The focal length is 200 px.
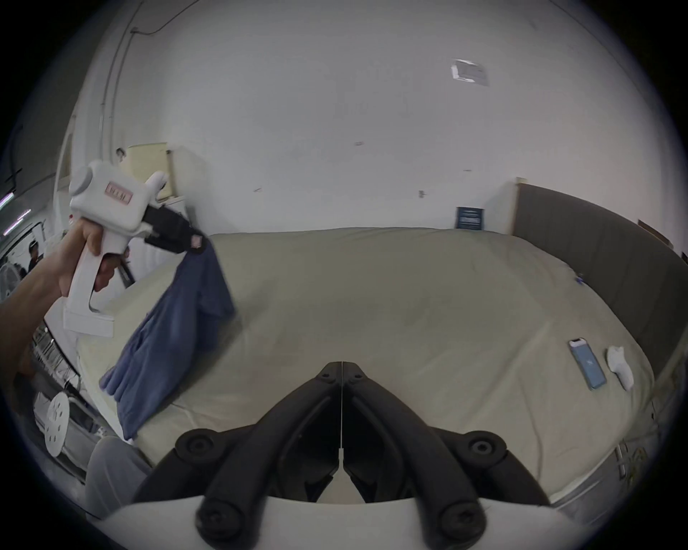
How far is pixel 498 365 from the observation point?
0.908 feet

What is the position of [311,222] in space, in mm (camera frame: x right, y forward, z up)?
(-194, 1189, 317)

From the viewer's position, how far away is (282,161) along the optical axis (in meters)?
1.032

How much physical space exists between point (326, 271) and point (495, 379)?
527mm

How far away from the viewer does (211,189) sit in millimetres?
1155

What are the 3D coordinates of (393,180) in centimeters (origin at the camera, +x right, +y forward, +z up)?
(27.0, 101.5, 51.8)

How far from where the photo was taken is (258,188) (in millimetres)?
1123

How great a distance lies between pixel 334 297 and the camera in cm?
50.9

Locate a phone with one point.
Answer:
(588,363)

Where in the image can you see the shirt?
(175, 334)

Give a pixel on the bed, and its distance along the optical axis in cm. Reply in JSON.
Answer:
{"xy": [409, 297], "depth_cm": 48.8}

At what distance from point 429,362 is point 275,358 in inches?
10.94

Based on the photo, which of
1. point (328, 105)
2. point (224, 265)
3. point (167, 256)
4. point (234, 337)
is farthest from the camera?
point (167, 256)

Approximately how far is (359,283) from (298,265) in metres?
0.250

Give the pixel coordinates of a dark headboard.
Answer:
(595, 252)

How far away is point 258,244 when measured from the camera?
95.9 centimetres

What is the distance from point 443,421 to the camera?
21.8 cm

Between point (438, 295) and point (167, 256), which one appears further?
point (167, 256)

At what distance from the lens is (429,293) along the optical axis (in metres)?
0.493

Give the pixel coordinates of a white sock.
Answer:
(620, 367)

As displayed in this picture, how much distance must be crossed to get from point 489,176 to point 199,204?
1.953m

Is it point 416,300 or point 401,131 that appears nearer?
point 416,300
